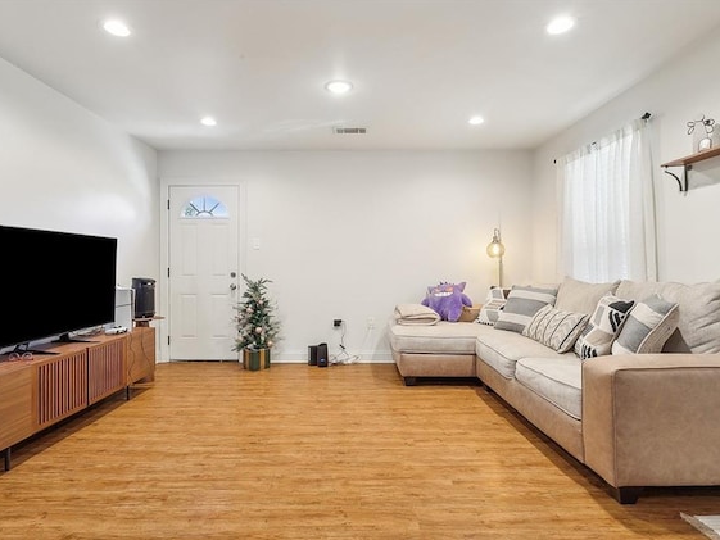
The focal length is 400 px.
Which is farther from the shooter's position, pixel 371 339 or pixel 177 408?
pixel 371 339

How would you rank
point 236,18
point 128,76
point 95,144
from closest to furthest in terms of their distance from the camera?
point 236,18
point 128,76
point 95,144

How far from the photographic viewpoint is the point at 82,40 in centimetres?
239

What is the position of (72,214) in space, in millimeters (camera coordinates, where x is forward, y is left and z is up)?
(3243, 2351, 451)

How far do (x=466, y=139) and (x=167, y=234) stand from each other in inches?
142

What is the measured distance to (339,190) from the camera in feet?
15.8

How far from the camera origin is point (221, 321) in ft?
15.6

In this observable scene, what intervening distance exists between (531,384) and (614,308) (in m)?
0.68

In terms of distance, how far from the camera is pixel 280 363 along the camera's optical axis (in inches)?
185

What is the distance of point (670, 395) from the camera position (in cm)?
180

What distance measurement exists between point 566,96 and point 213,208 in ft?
12.5

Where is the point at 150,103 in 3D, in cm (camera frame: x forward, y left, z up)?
(333, 175, 139)

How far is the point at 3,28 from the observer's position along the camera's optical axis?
2.27 meters

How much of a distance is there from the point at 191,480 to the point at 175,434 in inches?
26.8

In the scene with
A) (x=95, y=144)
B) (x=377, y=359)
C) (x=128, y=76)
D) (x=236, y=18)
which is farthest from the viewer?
(x=377, y=359)

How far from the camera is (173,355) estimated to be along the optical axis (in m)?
4.73

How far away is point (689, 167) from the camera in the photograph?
264 cm

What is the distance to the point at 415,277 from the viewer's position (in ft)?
15.8

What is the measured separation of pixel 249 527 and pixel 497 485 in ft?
3.94

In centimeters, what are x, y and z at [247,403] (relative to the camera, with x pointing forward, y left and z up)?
(325, 92, -108)

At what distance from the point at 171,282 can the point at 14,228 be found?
2.41m

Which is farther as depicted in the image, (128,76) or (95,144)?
(95,144)

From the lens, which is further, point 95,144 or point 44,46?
point 95,144
